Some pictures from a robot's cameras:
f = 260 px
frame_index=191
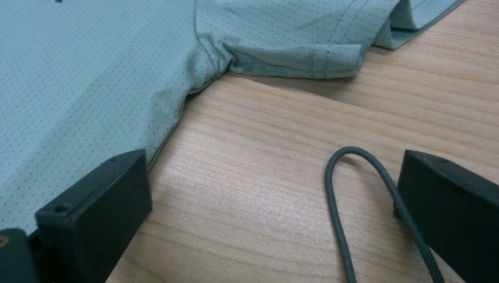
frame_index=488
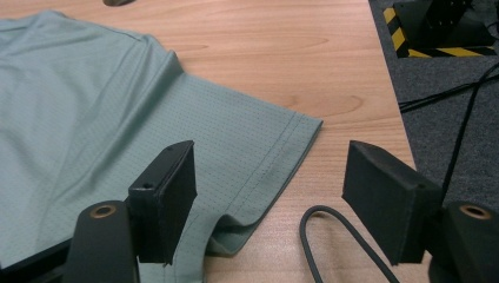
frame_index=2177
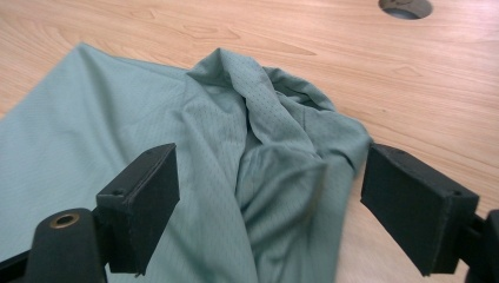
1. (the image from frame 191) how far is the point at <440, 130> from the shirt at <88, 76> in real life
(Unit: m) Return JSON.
{"estimate_m": 0.164}
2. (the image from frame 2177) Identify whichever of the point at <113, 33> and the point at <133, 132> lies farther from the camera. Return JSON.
{"estimate": "point at <113, 33>"}
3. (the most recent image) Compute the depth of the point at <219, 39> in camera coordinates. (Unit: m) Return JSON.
{"estimate_m": 0.238}
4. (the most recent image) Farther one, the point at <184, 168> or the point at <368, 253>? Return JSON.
{"estimate": "point at <184, 168>"}
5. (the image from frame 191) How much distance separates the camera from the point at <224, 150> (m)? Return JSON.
{"estimate_m": 0.107}
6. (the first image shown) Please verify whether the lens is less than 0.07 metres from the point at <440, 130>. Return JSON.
{"estimate": false}
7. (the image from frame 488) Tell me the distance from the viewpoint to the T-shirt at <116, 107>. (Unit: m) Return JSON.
{"estimate_m": 0.187}
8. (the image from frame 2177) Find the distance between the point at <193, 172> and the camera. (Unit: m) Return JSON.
{"estimate_m": 0.162}
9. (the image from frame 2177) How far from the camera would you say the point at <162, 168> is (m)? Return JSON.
{"estimate_m": 0.081}
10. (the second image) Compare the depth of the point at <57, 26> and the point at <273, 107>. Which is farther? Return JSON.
{"estimate": "point at <57, 26>"}
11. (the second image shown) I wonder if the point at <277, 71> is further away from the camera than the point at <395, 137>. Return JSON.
{"estimate": true}
